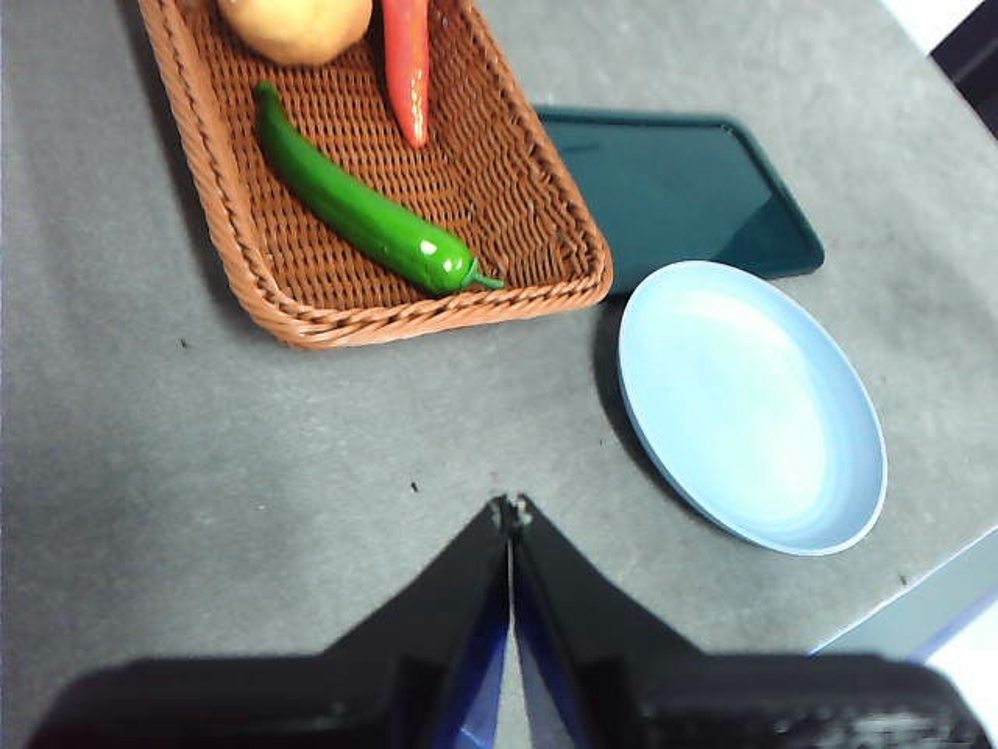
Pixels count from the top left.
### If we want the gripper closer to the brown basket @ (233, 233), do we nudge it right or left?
Left

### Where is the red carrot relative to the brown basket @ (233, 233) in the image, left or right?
Right

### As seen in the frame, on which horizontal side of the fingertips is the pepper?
Left

